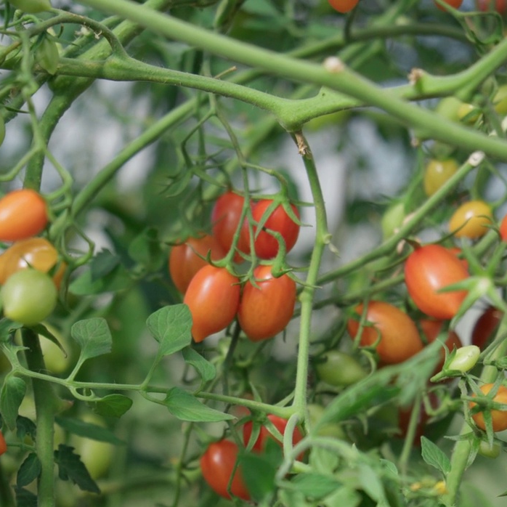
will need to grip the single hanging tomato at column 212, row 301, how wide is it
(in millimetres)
27 millimetres wide.
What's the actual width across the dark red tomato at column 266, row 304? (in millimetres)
Probably around 28 millimetres.
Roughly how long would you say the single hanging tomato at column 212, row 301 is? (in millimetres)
Roughly 39 millimetres.
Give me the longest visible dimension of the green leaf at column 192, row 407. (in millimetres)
Approximately 33 millimetres.
